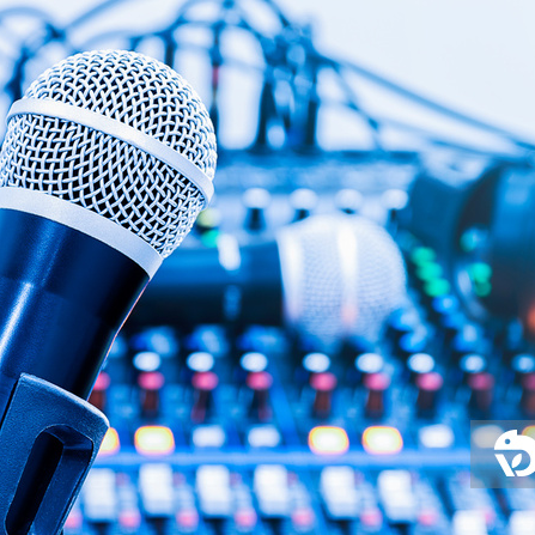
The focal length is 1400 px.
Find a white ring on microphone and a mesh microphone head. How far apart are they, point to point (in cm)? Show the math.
White ring on microphone: pixel (119, 134), depth ≈ 34.2 cm
Mesh microphone head: pixel (111, 156), depth ≈ 34.3 cm
Difference across the image ≈ 0.6 cm
Depth difference = 34.3 - 34.2 = 0.1 cm
Total distance = √(difference across the image² + depth difference²) = √(0.6² + 0.1²) = 0.6 cm
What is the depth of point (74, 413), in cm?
34.6
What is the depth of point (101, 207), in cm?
34.3
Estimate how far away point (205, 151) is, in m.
0.356
